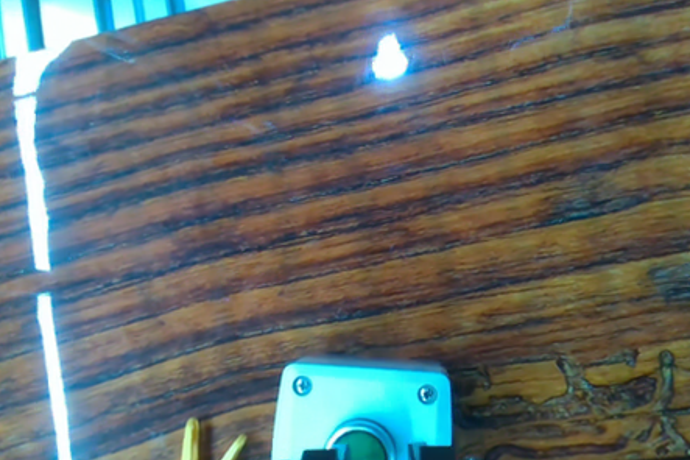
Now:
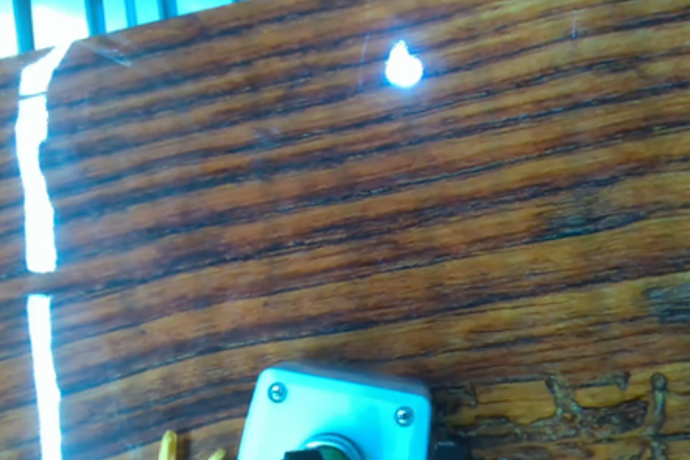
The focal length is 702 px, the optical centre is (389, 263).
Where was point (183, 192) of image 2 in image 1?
[196, 185]
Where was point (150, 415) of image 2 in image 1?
[171, 404]
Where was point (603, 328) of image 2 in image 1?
[611, 308]
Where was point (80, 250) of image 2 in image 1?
[95, 244]
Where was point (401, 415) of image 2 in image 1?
[423, 393]
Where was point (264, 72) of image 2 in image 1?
[272, 65]
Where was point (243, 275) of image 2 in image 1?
[258, 265]
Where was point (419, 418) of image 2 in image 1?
[441, 396]
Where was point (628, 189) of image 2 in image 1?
[631, 172]
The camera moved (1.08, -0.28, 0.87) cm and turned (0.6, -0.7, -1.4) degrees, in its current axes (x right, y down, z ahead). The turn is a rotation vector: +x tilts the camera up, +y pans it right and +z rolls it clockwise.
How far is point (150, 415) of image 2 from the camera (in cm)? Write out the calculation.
Same point in image 1: (171, 404)
Lens distortion: small
Corrected for the turn = (171, 404) rotated by (-0.6, 0.7, 1.4) degrees = (176, 406)
Disparity in x = 176 - 150 = 26 px
Pixels from centre = 176 - 389 = -213 px
Depth = (focal length * move right - pixels from centre * move ahead) / disparity = (702 * 1.08 - (-213) * 0.87) / 26 = (758.16 - (-185.31)) / 26 = 943.47 / 26 = 36.3 cm
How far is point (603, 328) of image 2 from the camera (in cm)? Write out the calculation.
Same point in image 1: (611, 308)
Lens distortion: small
Corrected for the turn = (611, 308) rotated by (-0.6, 0.7, 1.4) degrees = (619, 321)
Disparity in x = 619 - 603 = 16 px
Pixels from centre = 619 - 389 = 230 px
Depth = (focal length * move right - pixels from centre * move ahead) / disparity = (702 * 1.08 - 230 * 0.87) / 16 = (758.16 - 200.1) / 16 = 558.06 / 16 = 34.9 cm
